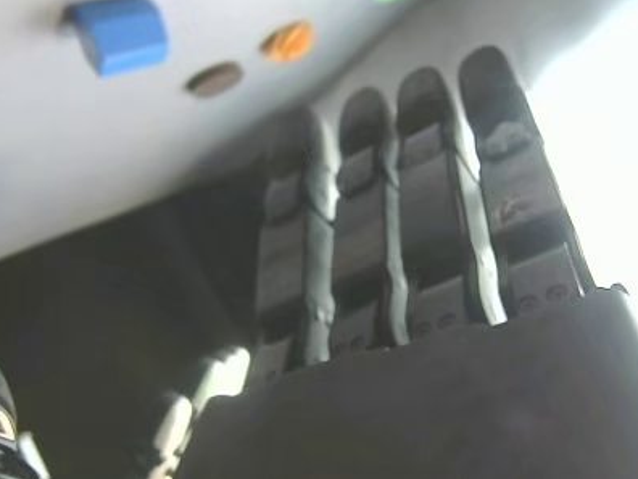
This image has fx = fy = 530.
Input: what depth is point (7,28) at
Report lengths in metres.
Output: Roughly 0.248 metres.
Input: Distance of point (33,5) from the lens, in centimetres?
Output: Roughly 24.3 centimetres.
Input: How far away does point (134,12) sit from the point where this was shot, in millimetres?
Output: Roughly 263 millimetres.
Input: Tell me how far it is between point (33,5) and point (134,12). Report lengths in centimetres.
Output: Roughly 4.3 centimetres.
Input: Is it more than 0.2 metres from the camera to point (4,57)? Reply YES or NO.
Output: YES.
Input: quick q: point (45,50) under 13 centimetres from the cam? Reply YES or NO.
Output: NO.
